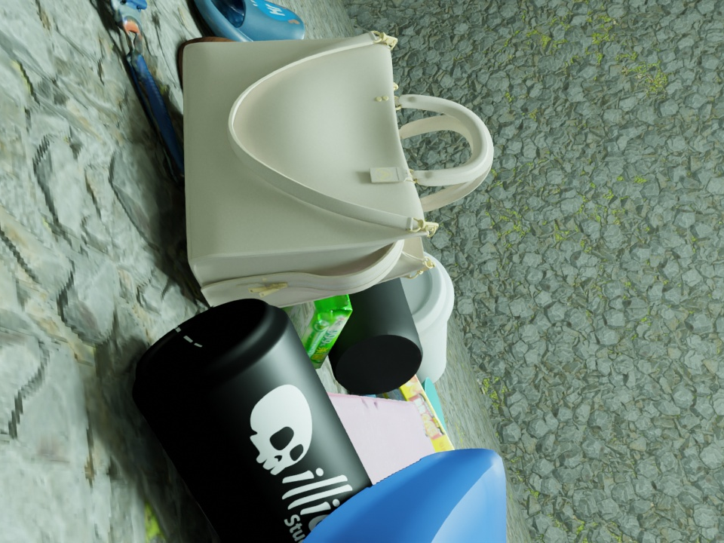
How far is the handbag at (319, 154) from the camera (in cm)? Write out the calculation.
Opposite edges: (184, 164), (492, 164)
Real size ≈ 20.7 cm
Apparent size = 492 - 184 = 308 px
Focal length ≈ 690 px
Distance from the camera = focal length * real size / apparent size = 690 * 20.7 / 308 = 46.4 cm
